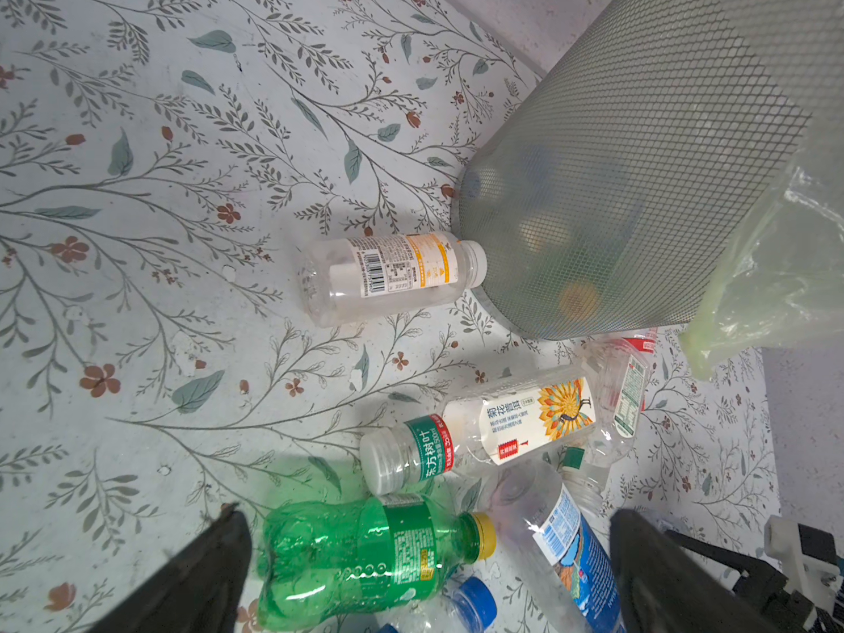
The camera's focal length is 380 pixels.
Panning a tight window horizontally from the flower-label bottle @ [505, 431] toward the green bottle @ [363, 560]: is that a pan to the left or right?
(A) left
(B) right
A
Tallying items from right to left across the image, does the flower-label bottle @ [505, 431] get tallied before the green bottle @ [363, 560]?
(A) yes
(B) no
A
